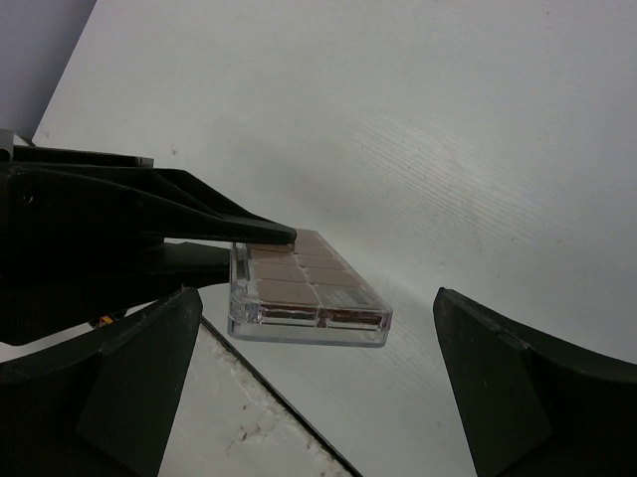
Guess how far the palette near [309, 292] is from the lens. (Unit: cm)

12.5 centimeters

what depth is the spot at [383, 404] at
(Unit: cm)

38.0 centimeters

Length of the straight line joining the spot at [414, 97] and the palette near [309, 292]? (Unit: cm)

32.0 centimeters

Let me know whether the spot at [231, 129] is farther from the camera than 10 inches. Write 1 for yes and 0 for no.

1

